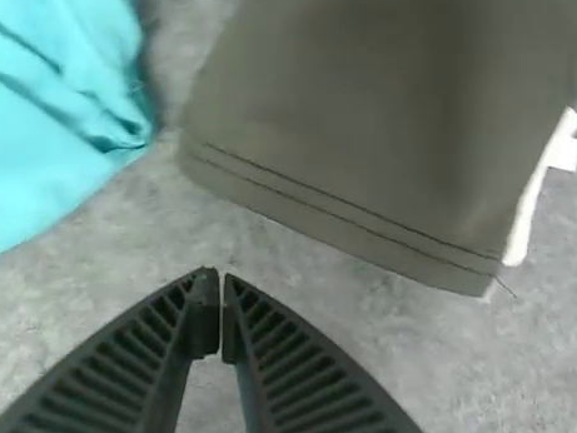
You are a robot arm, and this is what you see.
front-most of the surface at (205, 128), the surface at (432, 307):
The surface at (205, 128).
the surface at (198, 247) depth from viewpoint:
27.1 cm.
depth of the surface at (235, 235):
27.2 cm.
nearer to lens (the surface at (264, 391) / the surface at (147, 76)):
The surface at (264, 391).
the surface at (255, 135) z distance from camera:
22.5 cm.
